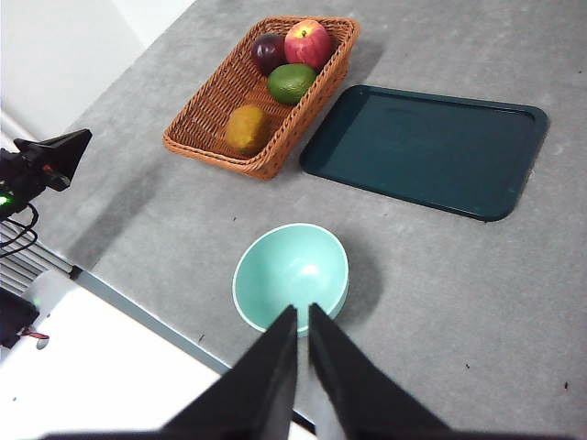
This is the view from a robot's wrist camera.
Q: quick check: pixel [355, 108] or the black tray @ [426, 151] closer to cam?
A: black tray @ [426, 151]
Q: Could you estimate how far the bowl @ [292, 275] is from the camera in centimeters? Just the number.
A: 45.8
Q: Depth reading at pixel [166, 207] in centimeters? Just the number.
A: 59.3
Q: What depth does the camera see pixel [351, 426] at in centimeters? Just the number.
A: 6.7
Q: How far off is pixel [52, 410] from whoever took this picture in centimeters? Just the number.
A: 46.6
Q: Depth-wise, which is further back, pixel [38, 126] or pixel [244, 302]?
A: pixel [38, 126]
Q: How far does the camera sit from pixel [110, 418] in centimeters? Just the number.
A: 44.0
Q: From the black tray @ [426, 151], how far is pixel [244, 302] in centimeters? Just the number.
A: 27.8
